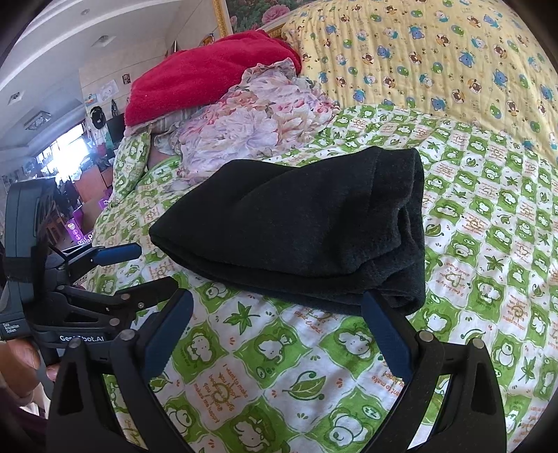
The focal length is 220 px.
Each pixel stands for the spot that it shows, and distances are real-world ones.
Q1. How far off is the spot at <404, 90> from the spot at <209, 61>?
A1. 0.483 meters

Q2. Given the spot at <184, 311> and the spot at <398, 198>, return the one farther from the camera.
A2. the spot at <398, 198>

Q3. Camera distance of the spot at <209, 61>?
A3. 0.410 meters

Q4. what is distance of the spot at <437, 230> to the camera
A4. 0.182 meters

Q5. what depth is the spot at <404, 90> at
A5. 0.344 meters

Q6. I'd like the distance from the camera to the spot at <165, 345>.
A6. 0.073 meters

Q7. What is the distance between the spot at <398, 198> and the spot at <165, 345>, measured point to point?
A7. 0.147 meters

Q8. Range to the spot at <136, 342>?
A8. 0.061 meters

